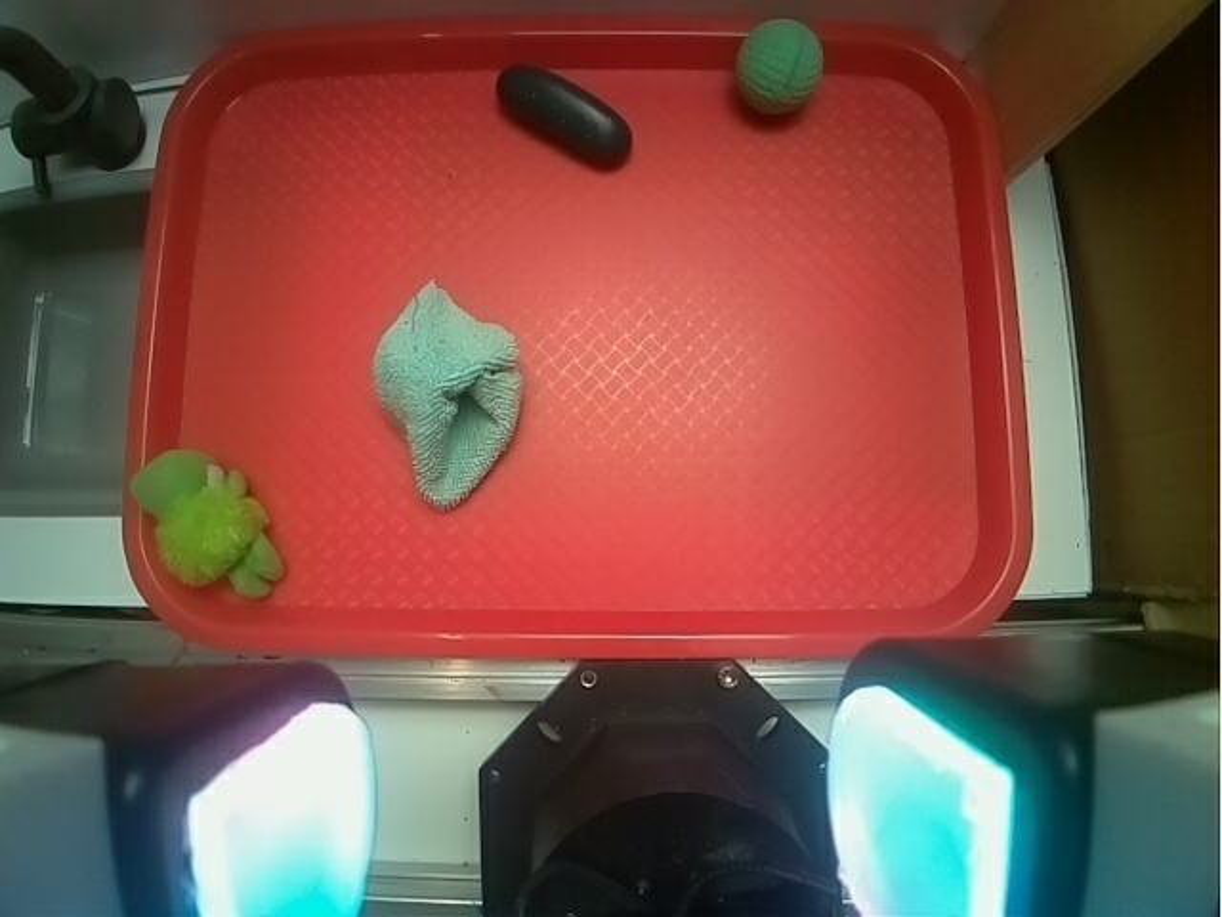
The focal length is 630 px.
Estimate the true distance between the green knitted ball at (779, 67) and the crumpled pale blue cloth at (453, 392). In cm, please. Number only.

21

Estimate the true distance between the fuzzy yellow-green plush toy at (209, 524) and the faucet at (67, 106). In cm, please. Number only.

23

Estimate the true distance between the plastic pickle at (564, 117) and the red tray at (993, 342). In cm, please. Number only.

23

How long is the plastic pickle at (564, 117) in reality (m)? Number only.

0.07

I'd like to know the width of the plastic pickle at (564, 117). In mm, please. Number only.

27

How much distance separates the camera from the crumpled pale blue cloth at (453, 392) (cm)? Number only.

25

